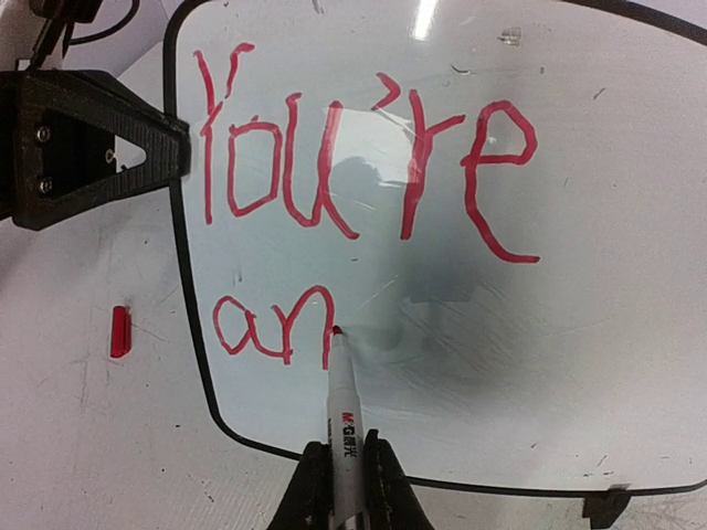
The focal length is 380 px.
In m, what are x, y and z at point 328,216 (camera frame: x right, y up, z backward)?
(-0.005, 0.017, -0.122)

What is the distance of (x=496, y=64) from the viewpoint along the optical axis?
0.089 metres

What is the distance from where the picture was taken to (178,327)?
0.263 m

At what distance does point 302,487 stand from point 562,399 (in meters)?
0.114

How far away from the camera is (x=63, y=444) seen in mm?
220

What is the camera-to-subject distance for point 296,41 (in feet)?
0.325

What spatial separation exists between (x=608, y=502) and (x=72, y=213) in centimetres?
28.7

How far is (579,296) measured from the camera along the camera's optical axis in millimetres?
111

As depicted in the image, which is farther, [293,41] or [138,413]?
[138,413]

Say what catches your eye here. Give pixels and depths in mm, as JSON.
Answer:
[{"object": "white red-tipped marker", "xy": [345, 409], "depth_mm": 103}]

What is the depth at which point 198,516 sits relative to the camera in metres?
0.191

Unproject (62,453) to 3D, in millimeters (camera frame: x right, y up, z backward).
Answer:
(-221, -145, -217)

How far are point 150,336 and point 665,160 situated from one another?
1.032 feet

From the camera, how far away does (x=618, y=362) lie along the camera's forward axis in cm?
11.7

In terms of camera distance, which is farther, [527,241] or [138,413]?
[138,413]

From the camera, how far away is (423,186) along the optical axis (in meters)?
0.110

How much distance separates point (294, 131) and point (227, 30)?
0.042 m

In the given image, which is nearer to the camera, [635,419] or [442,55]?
[442,55]
